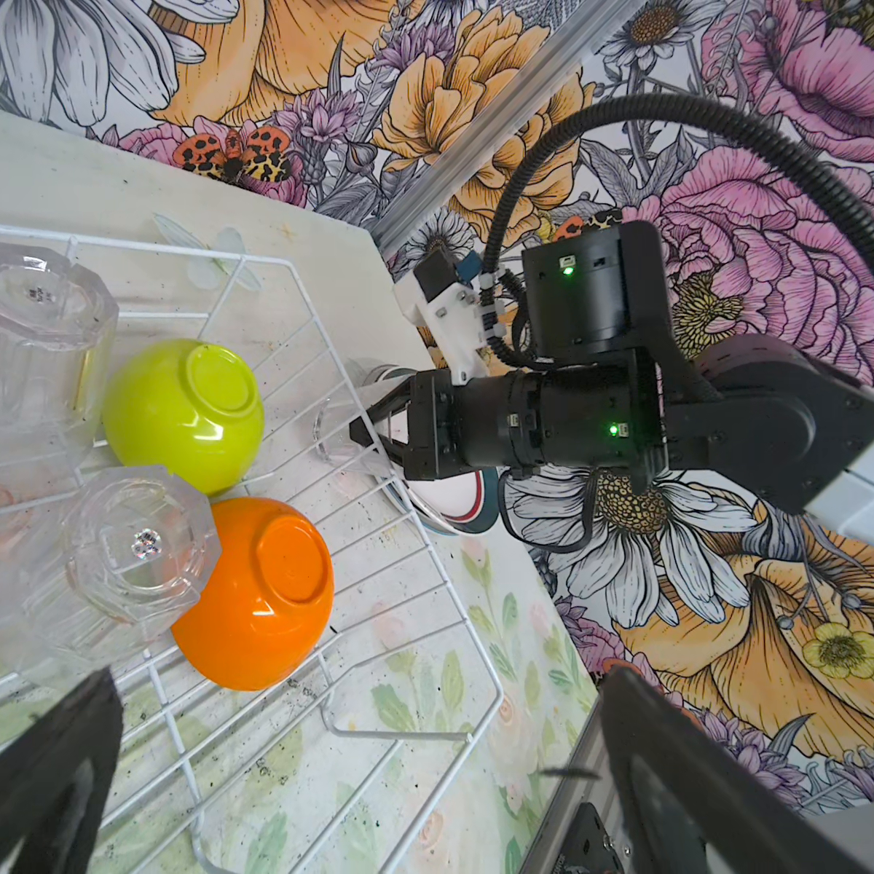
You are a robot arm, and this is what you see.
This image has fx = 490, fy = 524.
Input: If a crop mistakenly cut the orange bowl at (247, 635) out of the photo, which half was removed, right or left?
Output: Left.
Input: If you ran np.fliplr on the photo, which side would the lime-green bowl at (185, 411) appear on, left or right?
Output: Right.
